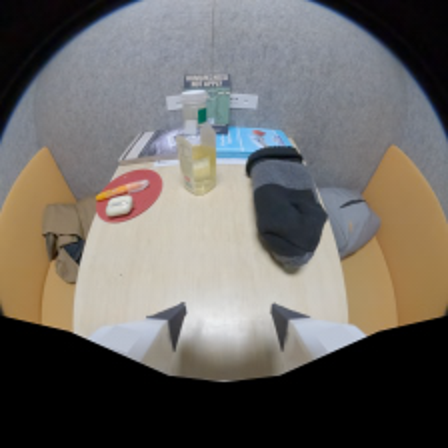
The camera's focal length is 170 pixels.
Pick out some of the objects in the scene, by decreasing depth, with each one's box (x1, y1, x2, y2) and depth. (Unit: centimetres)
- gray bag: [320, 188, 380, 258], 47.6 cm
- blue magazine: [216, 126, 292, 158], 46.3 cm
- orange marker: [96, 180, 150, 202], 34.5 cm
- red round mat: [96, 170, 162, 222], 34.0 cm
- white earbud case: [106, 196, 134, 218], 29.6 cm
- clear bottle: [176, 90, 216, 196], 26.0 cm
- black and gray sock: [246, 146, 326, 270], 24.5 cm
- white bottle: [182, 90, 208, 136], 21.4 cm

